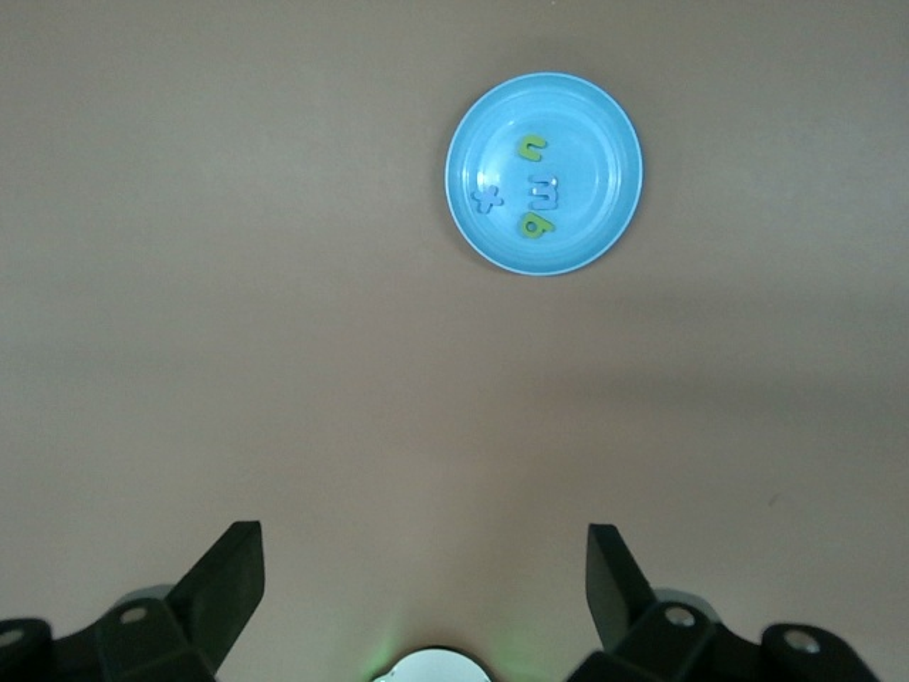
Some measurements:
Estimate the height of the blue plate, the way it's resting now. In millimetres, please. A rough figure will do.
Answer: Its top is 22 millimetres up.
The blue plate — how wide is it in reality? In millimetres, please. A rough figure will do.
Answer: That'd be about 198 millimetres.
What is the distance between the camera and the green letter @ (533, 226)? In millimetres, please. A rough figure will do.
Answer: I'd say 591 millimetres.
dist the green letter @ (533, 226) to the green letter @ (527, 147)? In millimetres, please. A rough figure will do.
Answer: Just about 82 millimetres.
